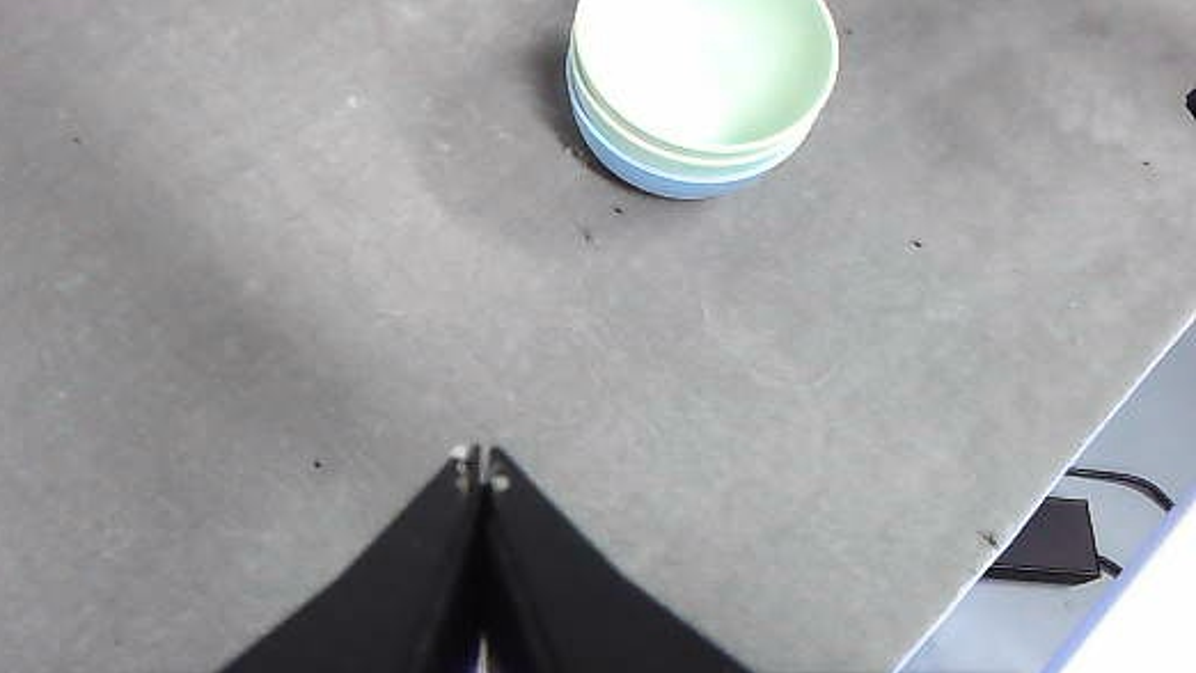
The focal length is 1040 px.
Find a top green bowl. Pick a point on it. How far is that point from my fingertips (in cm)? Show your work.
Where the fingertips would meet: pixel (479, 483), depth ≈ 13.3 cm
Top green bowl: pixel (704, 37), depth ≈ 60.1 cm
Forward = object depth − fingertip depth = 60.1 − 13.3 = 46.8 cm
Right of the fingertips ≈ 13.0 cm
Down from the fingertips ≈ -16.4 cm
Distance = √(forward² + right² + down²) = √(46.8² + 13.0² + (-16.4)²) = 51.3 cm
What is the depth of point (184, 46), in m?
0.63
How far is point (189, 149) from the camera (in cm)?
60.0
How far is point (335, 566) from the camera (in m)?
0.50
